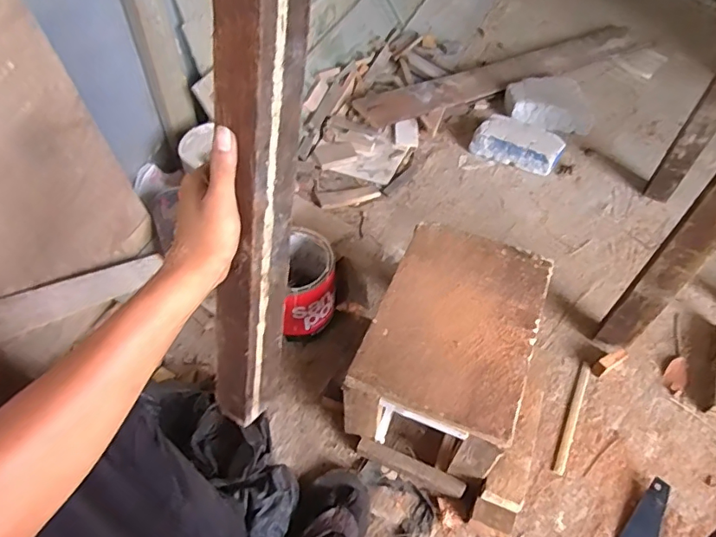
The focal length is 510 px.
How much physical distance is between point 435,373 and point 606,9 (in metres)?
1.773

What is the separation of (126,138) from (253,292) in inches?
29.67

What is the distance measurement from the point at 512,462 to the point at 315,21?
122.3cm

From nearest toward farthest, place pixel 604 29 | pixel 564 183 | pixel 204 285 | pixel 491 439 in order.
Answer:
pixel 204 285 < pixel 491 439 < pixel 564 183 < pixel 604 29

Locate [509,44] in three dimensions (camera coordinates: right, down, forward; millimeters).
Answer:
(495, -731, 1659)

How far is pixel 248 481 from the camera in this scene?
726 millimetres

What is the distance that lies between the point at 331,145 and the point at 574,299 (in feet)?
2.232

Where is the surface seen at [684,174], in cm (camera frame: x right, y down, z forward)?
(72.8, -21.0, 113.3)

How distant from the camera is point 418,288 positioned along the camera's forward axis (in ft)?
2.524

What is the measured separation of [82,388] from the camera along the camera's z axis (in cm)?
37.6

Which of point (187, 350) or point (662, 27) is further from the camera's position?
point (662, 27)

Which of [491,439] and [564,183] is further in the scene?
[564,183]

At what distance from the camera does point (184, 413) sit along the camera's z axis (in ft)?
2.795

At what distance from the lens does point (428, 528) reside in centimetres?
76.3

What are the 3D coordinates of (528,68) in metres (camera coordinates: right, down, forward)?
(0.521, -0.610, 1.551)

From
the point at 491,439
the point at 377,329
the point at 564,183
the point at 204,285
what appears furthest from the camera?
the point at 564,183

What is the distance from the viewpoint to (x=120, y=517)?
1.664 ft

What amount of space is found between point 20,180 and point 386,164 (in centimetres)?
77.3

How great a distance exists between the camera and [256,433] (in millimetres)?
753

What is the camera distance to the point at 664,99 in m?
1.472

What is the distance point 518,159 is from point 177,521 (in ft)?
3.528

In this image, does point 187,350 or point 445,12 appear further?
point 445,12

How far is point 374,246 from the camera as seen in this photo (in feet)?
3.616
